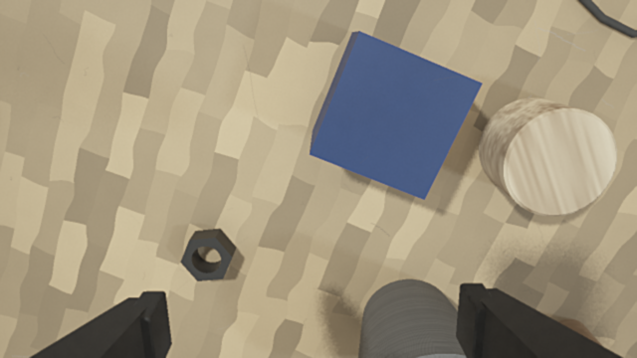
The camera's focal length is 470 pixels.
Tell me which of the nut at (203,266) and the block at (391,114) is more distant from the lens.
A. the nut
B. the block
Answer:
A. the nut
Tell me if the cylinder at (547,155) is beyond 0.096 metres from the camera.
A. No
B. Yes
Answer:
B. Yes
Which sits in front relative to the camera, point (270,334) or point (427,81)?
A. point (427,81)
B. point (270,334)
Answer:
A. point (427,81)
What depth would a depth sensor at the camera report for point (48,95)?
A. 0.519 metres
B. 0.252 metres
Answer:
B. 0.252 metres
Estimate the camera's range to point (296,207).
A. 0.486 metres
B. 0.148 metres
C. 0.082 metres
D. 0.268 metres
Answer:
D. 0.268 metres
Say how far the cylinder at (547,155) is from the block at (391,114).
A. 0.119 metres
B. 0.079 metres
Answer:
B. 0.079 metres
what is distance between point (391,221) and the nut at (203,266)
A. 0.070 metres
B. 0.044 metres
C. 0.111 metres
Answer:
C. 0.111 metres
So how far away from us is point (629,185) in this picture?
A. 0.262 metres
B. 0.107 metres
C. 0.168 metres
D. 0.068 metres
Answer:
A. 0.262 metres
